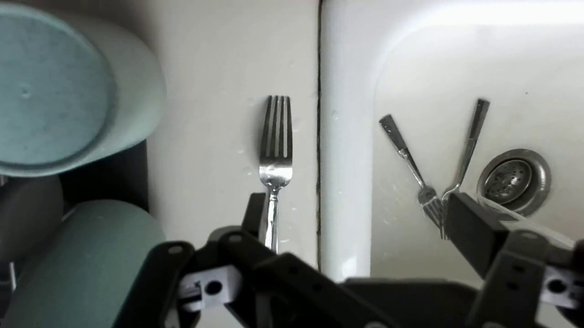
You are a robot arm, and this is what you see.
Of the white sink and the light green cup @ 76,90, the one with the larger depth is the white sink.
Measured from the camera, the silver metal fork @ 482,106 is 46.6 centimetres away.
